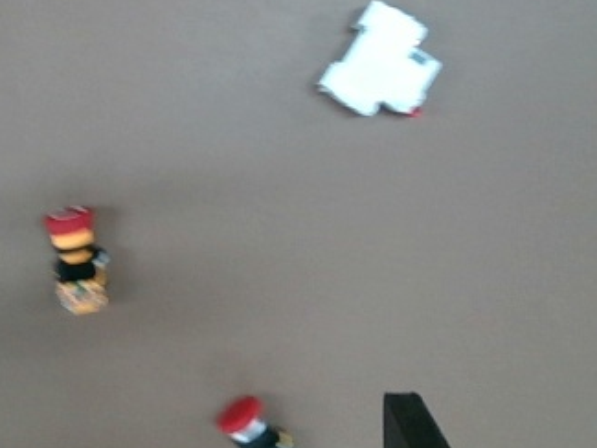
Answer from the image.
What's the range from the camera to the spot at pixel <333, 406>?
a: 60.4 centimeters b: 28.1 centimeters
a
What's the depth of the spot at pixel <322, 81> in this frame?
a: 52.2 centimeters b: 73.7 centimeters
a
Quick sanity check: the spot at pixel <414, 52> more than 74 centimeters out from the camera?
a: No b: Yes
a
Range to the spot at pixel <329, 213>?
a: 57.4 centimeters b: 103.1 centimeters
a
